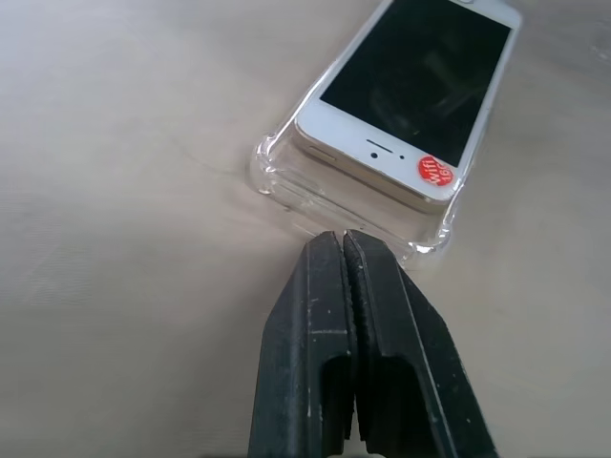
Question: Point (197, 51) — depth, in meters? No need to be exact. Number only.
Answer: 0.13

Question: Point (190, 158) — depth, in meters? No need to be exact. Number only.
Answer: 0.11

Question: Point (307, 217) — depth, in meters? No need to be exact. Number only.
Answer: 0.11

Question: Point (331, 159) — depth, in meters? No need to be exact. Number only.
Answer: 0.11

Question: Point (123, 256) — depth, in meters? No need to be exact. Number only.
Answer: 0.09

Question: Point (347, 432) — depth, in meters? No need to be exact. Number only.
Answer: 0.06

